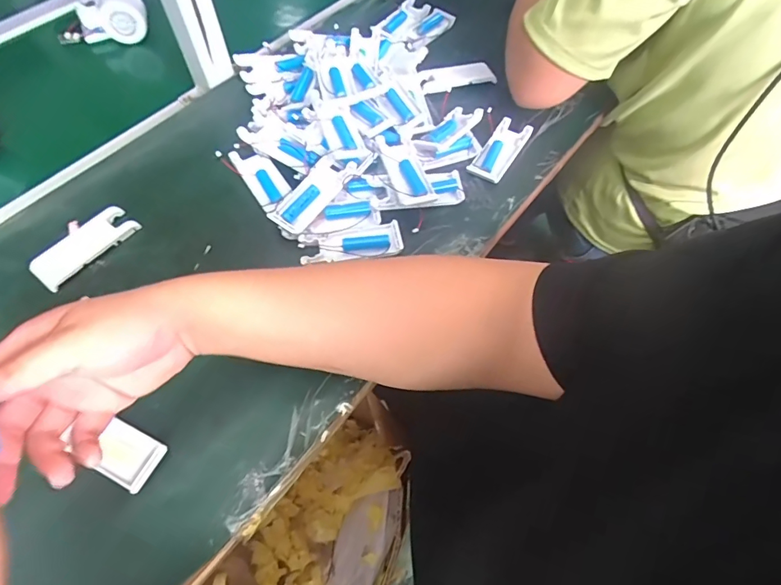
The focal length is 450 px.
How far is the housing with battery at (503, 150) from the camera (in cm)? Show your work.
Edges: (528, 125), (487, 181)
Actual size: about 8.1 cm
Apparent size = sqrt((528 - 487)^2 + (181 - 125)^2) = 69 px
Depth = focal length * actual size / apparent size = 450 * 8.1 / 69 = 52.8 cm
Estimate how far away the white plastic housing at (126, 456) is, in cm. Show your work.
Edges: (99, 437), (153, 472)
Actual size: about 5.3 cm
Apparent size = sqrt((153 - 99)^2 + (472 - 437)^2) = 64 px
Depth = focal length * actual size / apparent size = 450 * 5.3 / 64 = 37.3 cm
